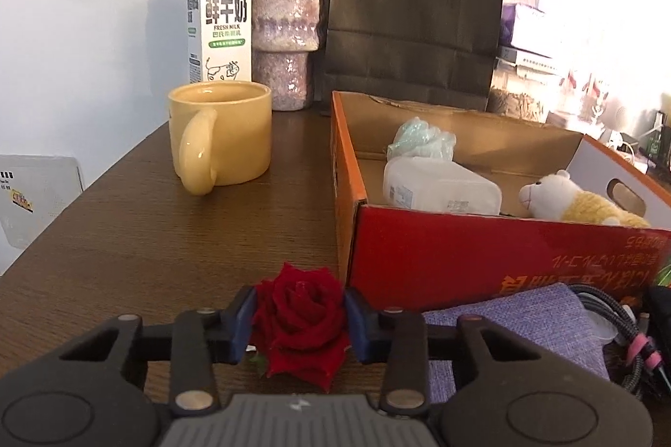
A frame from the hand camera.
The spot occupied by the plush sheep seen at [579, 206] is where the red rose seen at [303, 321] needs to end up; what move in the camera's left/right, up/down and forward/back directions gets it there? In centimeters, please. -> 21.1 centimeters right / 4.5 centimeters up / 7.8 centimeters forward
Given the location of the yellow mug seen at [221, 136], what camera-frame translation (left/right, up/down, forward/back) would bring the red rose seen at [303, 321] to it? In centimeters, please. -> 6.6 centimeters left / 10.3 centimeters up / 15.1 centimeters forward
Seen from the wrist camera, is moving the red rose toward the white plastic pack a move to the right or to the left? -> right
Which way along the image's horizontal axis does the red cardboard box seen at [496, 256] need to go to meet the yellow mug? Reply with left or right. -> left
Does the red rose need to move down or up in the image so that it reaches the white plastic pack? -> up
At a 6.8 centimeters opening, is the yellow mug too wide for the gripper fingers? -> yes
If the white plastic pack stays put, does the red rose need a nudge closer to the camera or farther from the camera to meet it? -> farther
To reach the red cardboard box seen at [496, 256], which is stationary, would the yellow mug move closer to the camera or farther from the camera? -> closer
